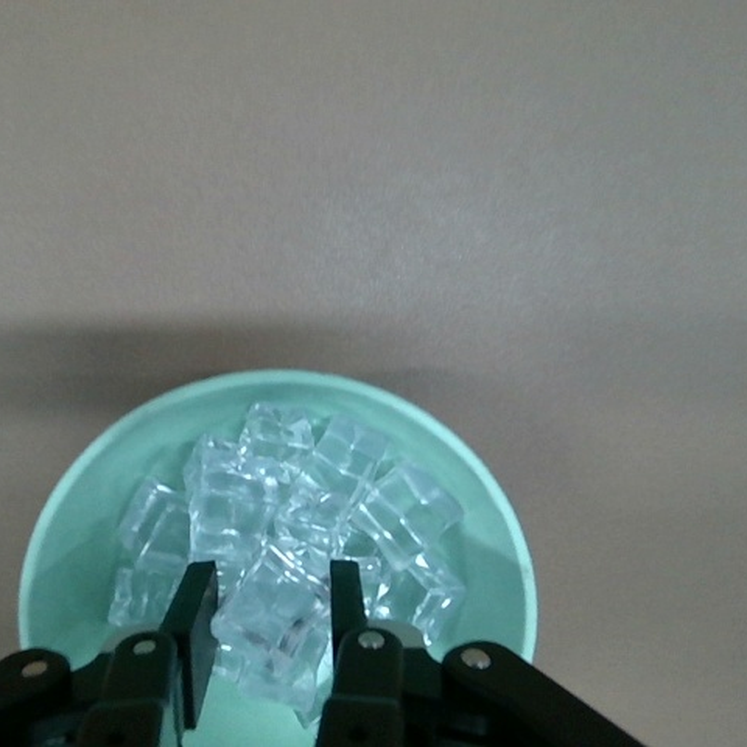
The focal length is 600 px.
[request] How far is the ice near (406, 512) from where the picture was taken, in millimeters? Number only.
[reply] 182
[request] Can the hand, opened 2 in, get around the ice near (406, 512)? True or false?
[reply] true
